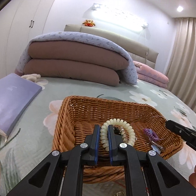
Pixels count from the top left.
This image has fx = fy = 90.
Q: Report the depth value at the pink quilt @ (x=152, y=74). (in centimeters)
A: 111.3 cm from the camera.
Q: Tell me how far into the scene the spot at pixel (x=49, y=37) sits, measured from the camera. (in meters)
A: The spot at pixel (x=49, y=37) sits about 0.386 m away.
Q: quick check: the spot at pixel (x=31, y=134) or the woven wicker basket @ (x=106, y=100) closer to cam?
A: The spot at pixel (x=31, y=134) is closer to the camera.
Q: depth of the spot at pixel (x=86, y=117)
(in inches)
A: Roughly 9.4 in.
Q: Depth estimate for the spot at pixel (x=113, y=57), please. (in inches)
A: Approximately 20.6 in.
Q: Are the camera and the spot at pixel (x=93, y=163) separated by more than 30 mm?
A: yes
